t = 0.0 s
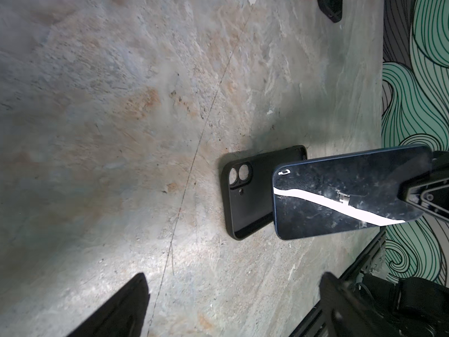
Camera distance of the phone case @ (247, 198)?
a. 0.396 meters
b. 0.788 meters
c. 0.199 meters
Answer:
c. 0.199 meters
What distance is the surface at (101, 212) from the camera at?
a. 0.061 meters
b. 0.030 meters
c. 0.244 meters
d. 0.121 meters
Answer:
d. 0.121 meters
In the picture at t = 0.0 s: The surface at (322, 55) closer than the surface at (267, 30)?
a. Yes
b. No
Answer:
b. No
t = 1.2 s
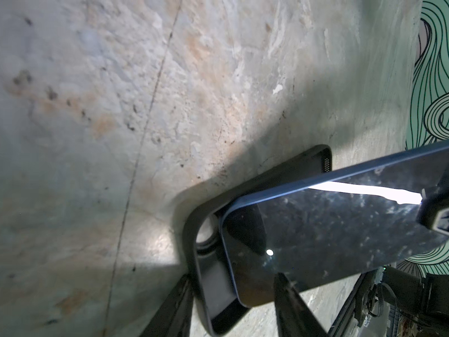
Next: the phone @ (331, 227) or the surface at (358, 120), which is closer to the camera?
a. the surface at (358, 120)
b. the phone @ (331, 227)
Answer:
b. the phone @ (331, 227)
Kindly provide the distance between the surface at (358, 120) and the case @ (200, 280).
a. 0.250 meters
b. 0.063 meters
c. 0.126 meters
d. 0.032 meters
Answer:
a. 0.250 meters
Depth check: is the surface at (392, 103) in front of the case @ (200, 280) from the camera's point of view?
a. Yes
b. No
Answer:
b. No
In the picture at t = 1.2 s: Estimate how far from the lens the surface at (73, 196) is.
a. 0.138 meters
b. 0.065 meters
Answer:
b. 0.065 meters
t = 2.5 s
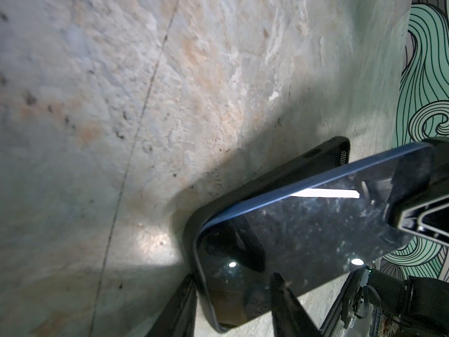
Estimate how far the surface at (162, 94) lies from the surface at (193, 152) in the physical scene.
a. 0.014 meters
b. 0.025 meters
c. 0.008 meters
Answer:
b. 0.025 meters
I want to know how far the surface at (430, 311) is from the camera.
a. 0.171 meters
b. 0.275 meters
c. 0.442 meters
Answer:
b. 0.275 meters
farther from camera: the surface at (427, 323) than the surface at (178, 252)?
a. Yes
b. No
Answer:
a. Yes
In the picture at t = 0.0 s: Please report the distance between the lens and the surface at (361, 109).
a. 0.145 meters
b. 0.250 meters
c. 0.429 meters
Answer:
c. 0.429 meters
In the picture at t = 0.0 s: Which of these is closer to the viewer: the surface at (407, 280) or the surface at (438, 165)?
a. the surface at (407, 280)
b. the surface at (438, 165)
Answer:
b. the surface at (438, 165)
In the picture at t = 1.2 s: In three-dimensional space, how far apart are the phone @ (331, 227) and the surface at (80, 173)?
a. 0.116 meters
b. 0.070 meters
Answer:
a. 0.116 meters
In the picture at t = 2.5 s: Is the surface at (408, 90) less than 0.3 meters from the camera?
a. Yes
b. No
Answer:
b. No
